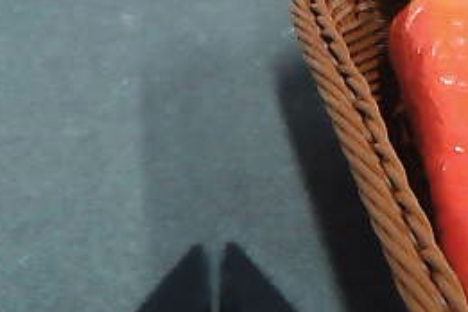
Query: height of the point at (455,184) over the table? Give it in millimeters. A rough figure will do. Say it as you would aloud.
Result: Forty millimetres.
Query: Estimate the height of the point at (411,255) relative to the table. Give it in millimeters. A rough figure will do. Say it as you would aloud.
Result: Sixty-five millimetres.
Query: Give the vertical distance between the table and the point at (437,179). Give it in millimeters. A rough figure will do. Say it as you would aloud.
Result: Thirty-eight millimetres.
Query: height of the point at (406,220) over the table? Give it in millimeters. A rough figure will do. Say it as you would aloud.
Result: Sixty-five millimetres.
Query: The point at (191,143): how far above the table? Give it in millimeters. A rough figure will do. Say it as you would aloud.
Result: Zero millimetres.
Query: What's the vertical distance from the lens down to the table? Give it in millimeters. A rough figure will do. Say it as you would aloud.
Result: Two hundred twelve millimetres.
